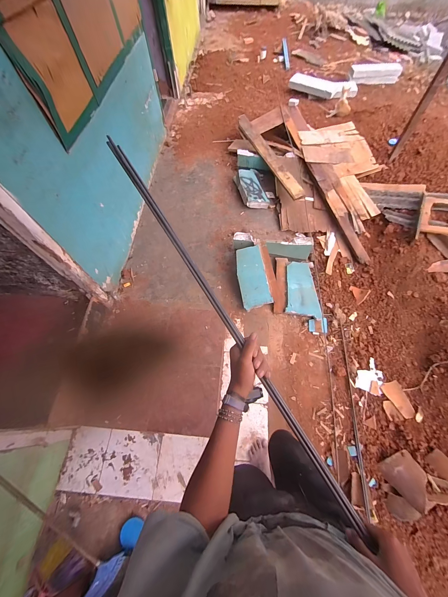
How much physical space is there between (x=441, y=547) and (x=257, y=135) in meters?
3.21

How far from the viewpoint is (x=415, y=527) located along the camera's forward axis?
116.9 centimetres

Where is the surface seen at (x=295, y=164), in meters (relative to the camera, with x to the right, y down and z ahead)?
(0.687, -1.286, 2.216)

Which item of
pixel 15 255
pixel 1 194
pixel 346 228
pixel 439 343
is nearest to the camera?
pixel 1 194

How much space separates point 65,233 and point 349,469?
1985 millimetres

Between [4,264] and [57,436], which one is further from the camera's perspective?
[4,264]

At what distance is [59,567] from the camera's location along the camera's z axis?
96.8cm

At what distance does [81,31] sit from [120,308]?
5.900 ft

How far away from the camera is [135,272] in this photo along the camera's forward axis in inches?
71.19

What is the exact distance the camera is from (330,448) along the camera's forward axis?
131.3 centimetres

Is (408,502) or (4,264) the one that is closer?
(408,502)

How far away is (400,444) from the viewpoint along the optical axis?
130.7 centimetres

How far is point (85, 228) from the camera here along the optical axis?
4.552 ft

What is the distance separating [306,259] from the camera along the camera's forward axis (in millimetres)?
1917

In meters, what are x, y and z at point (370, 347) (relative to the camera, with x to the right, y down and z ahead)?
(1.005, 0.336, 1.590)

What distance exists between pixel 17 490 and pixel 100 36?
266.3 centimetres

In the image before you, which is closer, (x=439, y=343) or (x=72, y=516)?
(x=72, y=516)

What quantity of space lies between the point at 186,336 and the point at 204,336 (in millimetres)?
122

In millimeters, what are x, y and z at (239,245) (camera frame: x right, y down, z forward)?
(116, -412, 1787)

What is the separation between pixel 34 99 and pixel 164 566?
1583 millimetres

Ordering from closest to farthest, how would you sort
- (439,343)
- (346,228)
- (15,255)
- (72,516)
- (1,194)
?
(1,194), (72,516), (15,255), (439,343), (346,228)

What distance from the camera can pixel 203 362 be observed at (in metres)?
1.49

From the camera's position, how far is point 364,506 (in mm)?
1200
